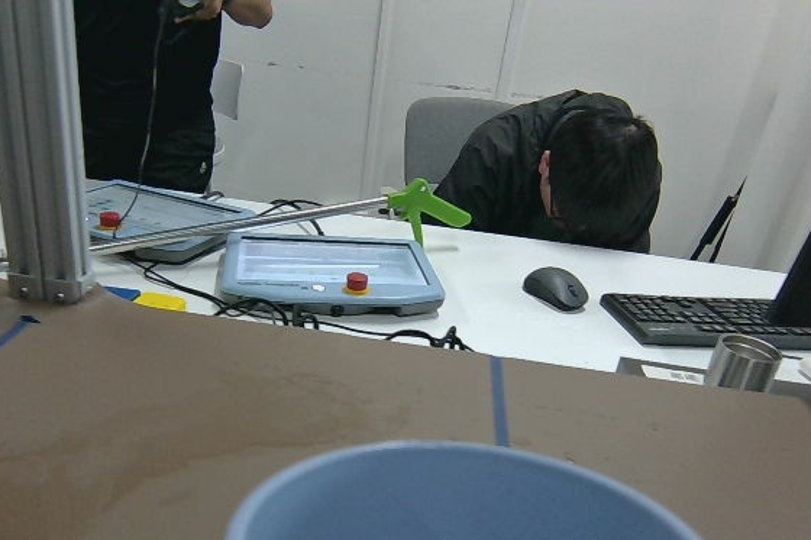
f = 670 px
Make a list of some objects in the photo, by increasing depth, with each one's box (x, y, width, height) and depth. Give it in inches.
silver metal cup: [704, 334, 78, 58]; 24.6 in
black computer mouse: [523, 266, 65, 47]; 38.8 in
green grabber tool: [387, 178, 84, 68]; 42.4 in
gray chair: [404, 97, 109, 87]; 75.6 in

